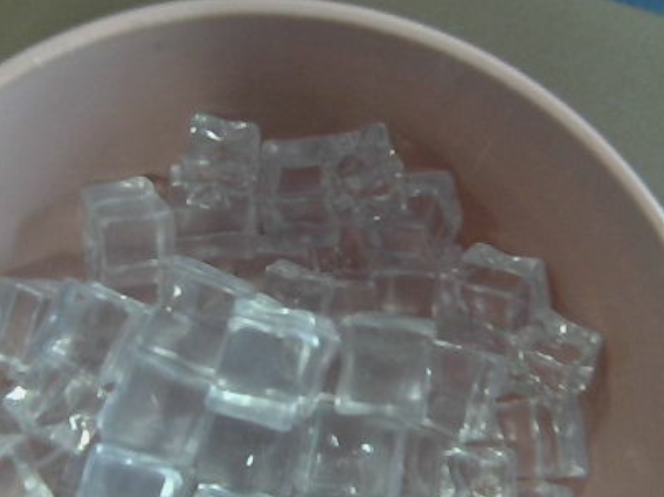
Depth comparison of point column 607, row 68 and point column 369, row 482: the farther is point column 607, row 68.
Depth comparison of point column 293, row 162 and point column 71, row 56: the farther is point column 293, row 162.
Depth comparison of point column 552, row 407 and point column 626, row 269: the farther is point column 552, row 407.
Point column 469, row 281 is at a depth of 21.0 cm.
